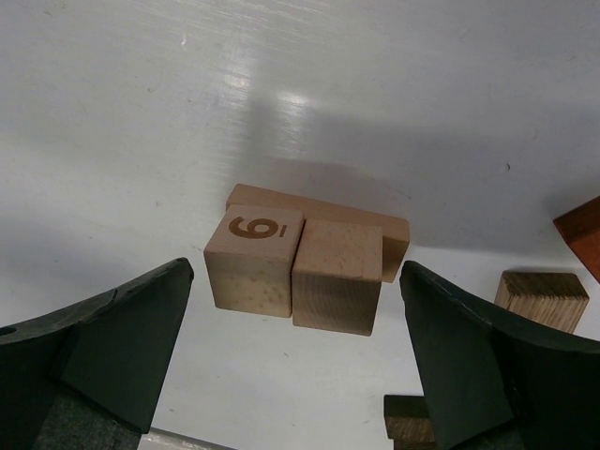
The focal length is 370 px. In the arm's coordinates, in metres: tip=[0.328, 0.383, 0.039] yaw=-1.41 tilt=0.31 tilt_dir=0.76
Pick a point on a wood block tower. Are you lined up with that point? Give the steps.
Wood block tower: pixel (294, 268)
Going straight down, the gripper lands at: (294, 268)
Error right in the picture ≈ 0.005 m
Error up in the picture ≈ 0.018 m
Picture right, in the arm's axes = (cos(yaw), sin(yaw)) = (cos(-1.41), sin(-1.41)) = (0.160, -0.987)
Picture up, in the arm's axes = (-sin(yaw), cos(yaw)) = (0.987, 0.160)
Move = error right × picture right + error up × picture up = 0.005 × (0.160, -0.987) + 0.018 × (0.987, 0.160) = (0.019, -0.002) m
New position = tip + move = (0.328, 0.383) + (0.019, -0.002) = (0.347, 0.381) m
Length of the move = √(0.019² + (-0.002)²) = 0.019 m
Lined up (within 0.02 m)? 0.019 < 0.02, so yes
